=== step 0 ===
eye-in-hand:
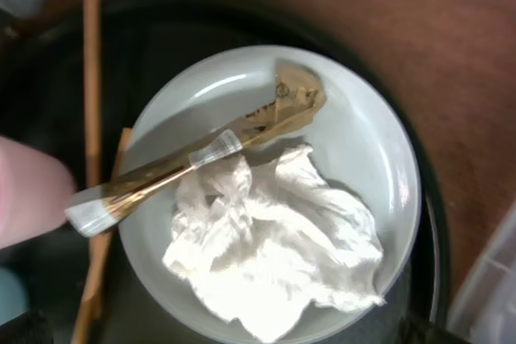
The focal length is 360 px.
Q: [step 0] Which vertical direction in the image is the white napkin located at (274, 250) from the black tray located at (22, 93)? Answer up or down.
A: Down
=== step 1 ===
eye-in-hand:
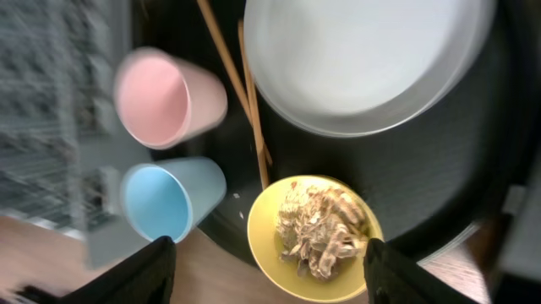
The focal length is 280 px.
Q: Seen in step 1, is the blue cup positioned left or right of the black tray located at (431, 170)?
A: Left
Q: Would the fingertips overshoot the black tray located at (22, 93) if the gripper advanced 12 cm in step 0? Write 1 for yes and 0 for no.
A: 0
